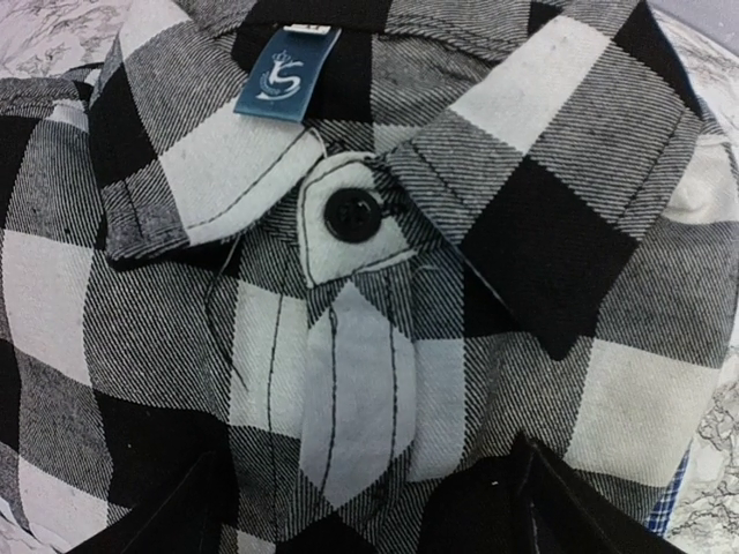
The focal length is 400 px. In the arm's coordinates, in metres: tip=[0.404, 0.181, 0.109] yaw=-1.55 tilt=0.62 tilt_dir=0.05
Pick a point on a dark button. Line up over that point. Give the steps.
Dark button: at (352, 214)
Where the gripper would land: (364, 475)
Gap right in the image ≈ -0.002 m
Gap up in the image ≈ 0.061 m
Image right, in the arm's axes = (cos(yaw), sin(yaw)) = (cos(-1.55), sin(-1.55)) = (0.021, -1.000)
Image up, in the arm's axes = (-sin(yaw), cos(yaw)) = (1.000, 0.021)
Move = gap right · image right + gap up · image up = -0.002 · (0.021, -1.000) + 0.061 · (1.000, 0.021) = (0.061, 0.003) m
Target = tip + move = (0.404, 0.181) + (0.061, 0.003) = (0.465, 0.184) m
Distance to move = √(0.061² + 0.003²) = 0.061 m
Already lined up (within 0.02 m)? 0.061 ≥ 0.02, so no
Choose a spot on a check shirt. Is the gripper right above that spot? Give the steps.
Check shirt: at (539, 289)
Where the gripper would land: (364, 475)
Gap right in the image ≈ 0.036 m
Gap up in the image ≈ 0.044 m
Image right, in the arm's axes = (cos(yaw), sin(yaw)) = (cos(-1.55), sin(-1.55)) = (0.021, -1.000)
Image up, in the arm's axes = (-sin(yaw), cos(yaw)) = (1.000, 0.021)
Move = gap right · image right + gap up · image up = 0.036 · (0.021, -1.000) + 0.044 · (1.000, 0.021) = (0.045, -0.035) m
Target = tip + move = (0.404, 0.181) + (0.045, -0.035) = (0.449, 0.146) m
Distance to move = √(0.045² + (-0.035)²) = 0.057 m
Lined up (within 0.02 m)? 0.057 ≥ 0.02, so no
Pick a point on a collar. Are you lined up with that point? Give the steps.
Collar: at (545, 173)
Where the gripper would land: (364, 475)
Gap right in the image ≈ 0.038 m
Gap up in the image ≈ 0.068 m
Image right, in the arm's axes = (cos(yaw), sin(yaw)) = (cos(-1.55), sin(-1.55)) = (0.021, -1.000)
Image up, in the arm's axes = (-sin(yaw), cos(yaw)) = (1.000, 0.021)
Move = gap right · image right + gap up · image up = 0.038 · (0.021, -1.000) + 0.068 · (1.000, 0.021) = (0.069, -0.037) m
Target = tip + move = (0.404, 0.181) + (0.069, -0.037) = (0.473, 0.144) m
Distance to move = √(0.069² + (-0.037)²) = 0.078 m
Lined up (within 0.02 m)? 0.078 ≥ 0.02, so no
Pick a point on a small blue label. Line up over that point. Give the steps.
Small blue label: at (278, 89)
Where the gripper would land: (364, 475)
Gap right in the image ≈ -0.017 m
Gap up in the image ≈ 0.088 m
Image right, in the arm's axes = (cos(yaw), sin(yaw)) = (cos(-1.55), sin(-1.55)) = (0.021, -1.000)
Image up, in the arm's axes = (-sin(yaw), cos(yaw)) = (1.000, 0.021)
Move = gap right · image right + gap up · image up = -0.017 · (0.021, -1.000) + 0.088 · (1.000, 0.021) = (0.088, 0.019) m
Target = tip + move = (0.404, 0.181) + (0.088, 0.019) = (0.492, 0.200) m
Distance to move = √(0.088² + 0.019²) = 0.090 m
Already lined up (within 0.02 m)? 0.090 ≥ 0.02, so no
